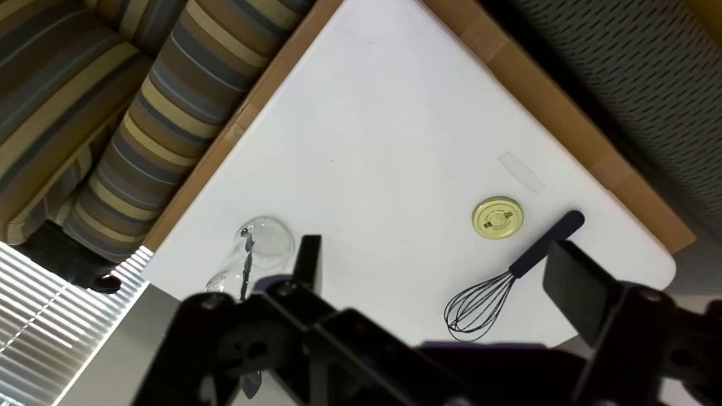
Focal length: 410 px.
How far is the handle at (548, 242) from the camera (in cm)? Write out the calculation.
Physical size ≈ 12.5 cm
Edges: (513, 275), (581, 213)
Apparent size = √((581 - 513)² + (275 - 213)²) = 92 px
Distance = focal length · physical size / apparent size = 410 · 12.5 / 92 = 55.7 cm
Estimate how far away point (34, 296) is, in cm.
104.9
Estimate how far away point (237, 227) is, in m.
0.631
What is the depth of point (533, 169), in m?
0.538
